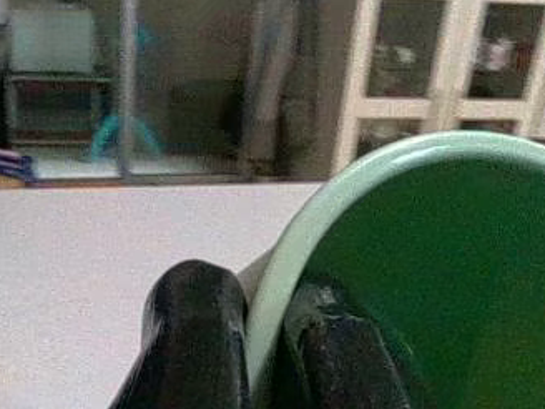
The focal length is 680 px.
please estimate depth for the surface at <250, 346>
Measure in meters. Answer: About 0.079 meters from the camera.
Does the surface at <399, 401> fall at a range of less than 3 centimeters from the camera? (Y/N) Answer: N.
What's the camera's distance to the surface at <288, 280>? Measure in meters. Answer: 0.084 meters or so.
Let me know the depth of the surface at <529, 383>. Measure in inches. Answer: Estimated at 5.1 inches.
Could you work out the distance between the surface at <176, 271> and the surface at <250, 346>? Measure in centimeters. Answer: They're about 1.5 centimeters apart.
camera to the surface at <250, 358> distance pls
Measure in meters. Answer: The depth is 0.078 meters.
